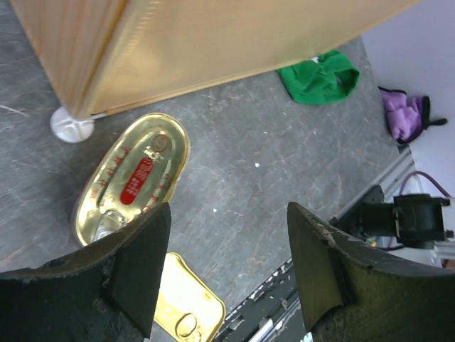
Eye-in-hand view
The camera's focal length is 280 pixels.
(1) The green cloth at x=324, y=82 lands on which side, right or left, if the image is flipped top-to-bottom?
Solution: right
(2) If a curtain were drawn across the photo starting from the right edge, would the green cloth at x=324, y=82 be hidden before the centre is?
Solution: yes
